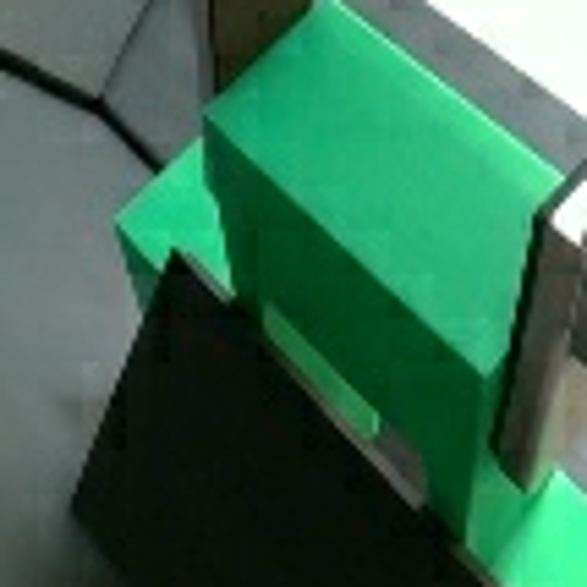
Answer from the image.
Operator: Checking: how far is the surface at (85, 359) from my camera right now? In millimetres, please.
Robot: 249 mm
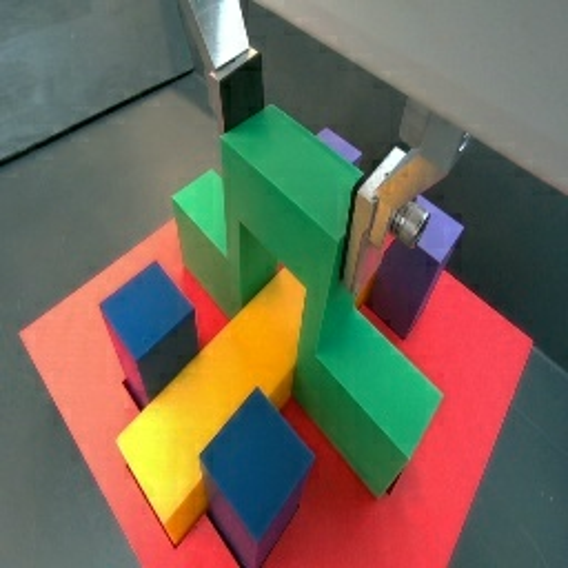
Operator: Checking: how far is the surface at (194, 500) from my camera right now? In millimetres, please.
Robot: 150 mm
